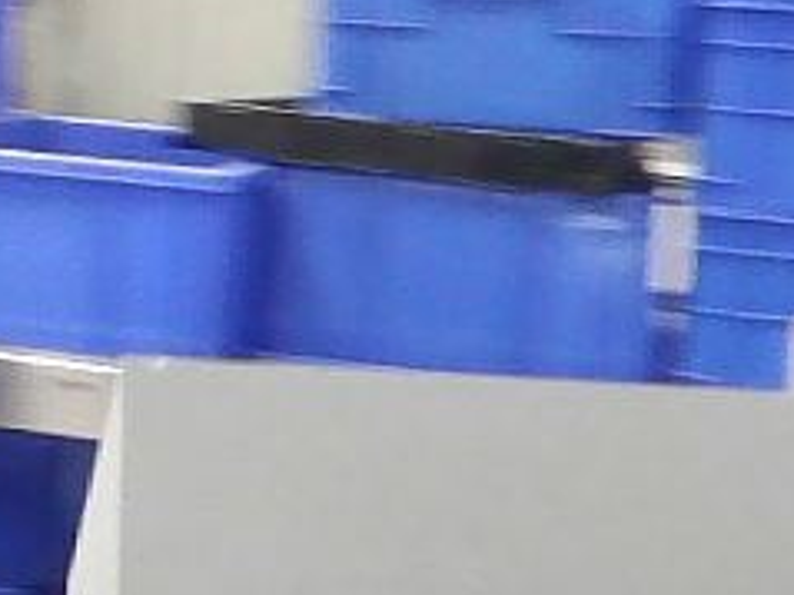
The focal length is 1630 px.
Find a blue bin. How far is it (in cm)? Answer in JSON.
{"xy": [546, 31], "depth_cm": 124.3}
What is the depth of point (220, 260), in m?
1.25
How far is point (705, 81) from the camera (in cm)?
117.9
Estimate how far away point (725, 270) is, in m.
1.20
